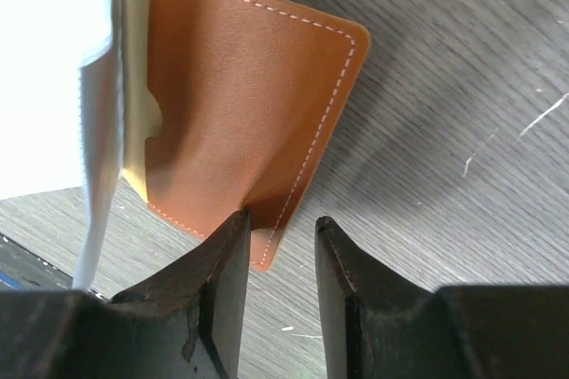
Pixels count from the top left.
### find the forward offset of the brown card holder at pixel (256, 58) from the fingertips along the gripper's pointing direction
Measure in mm. Return JSON.
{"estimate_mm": 18}

### How far across, left or right, is the brown card holder at pixel (256, 58) from the jaws? Measure in mm. Return JSON. Positive means right.
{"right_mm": -6}

